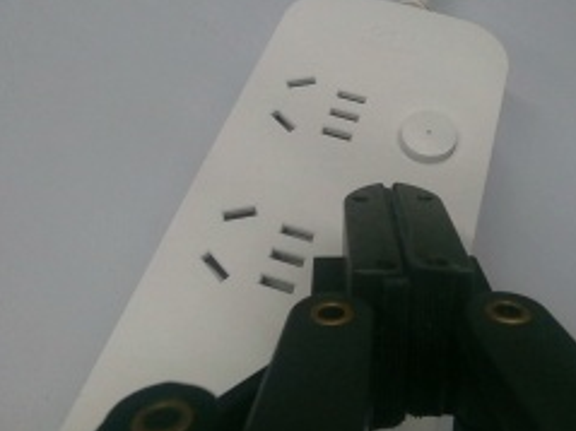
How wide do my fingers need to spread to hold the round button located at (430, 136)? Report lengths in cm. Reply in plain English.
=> The width across the round button located at (430, 136) works out to 1.4 centimeters.
